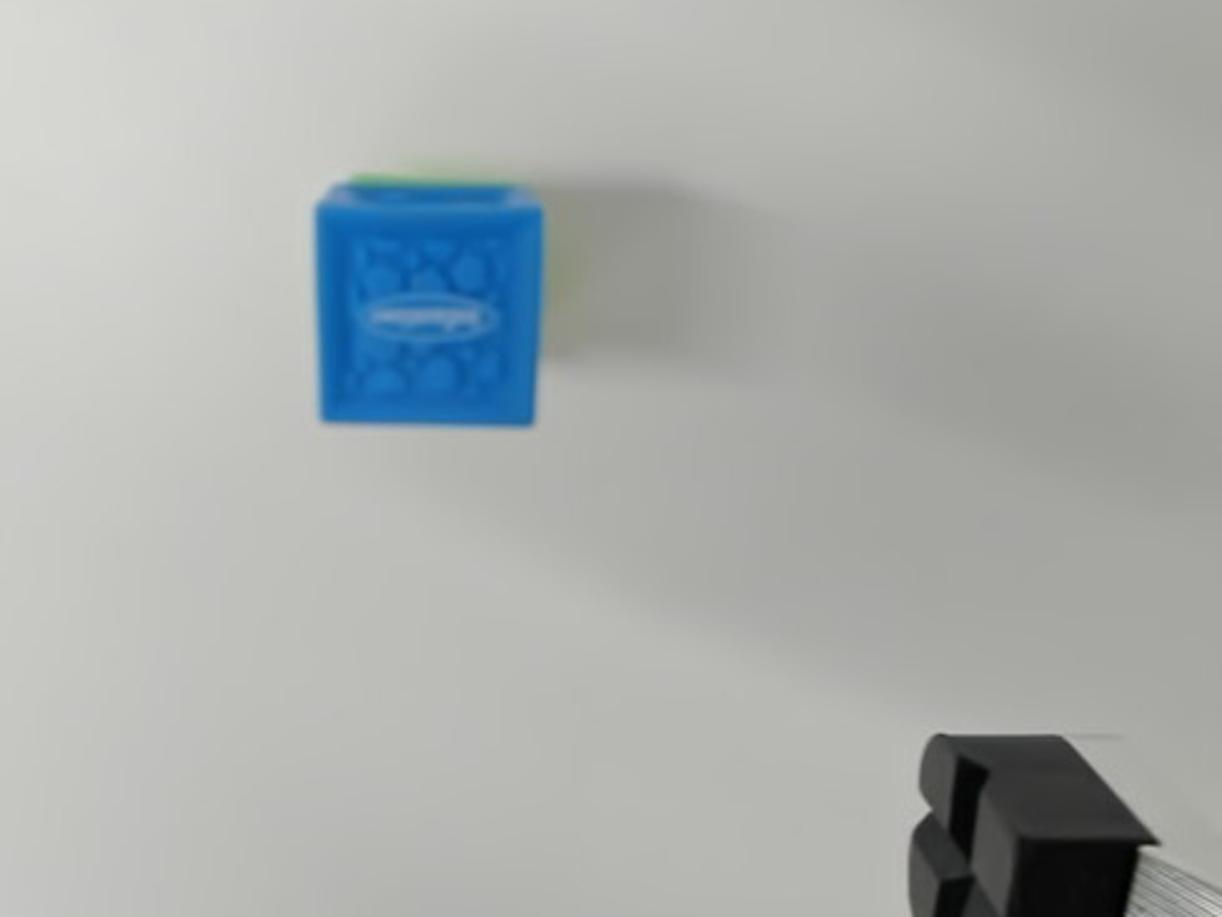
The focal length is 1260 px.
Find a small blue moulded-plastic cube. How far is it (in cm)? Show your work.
Location: (429, 266)
Edges: (319, 304), (539, 304)
Size in the image = 539 − 319 = 220 px
Real size ≈ 5.2 cm
Depth = focal length × real size / size in the image = 1260 × 5.2 / 220 = 29.8 cm
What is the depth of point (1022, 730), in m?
0.443
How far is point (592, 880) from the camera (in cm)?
46.2
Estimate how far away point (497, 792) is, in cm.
45.3
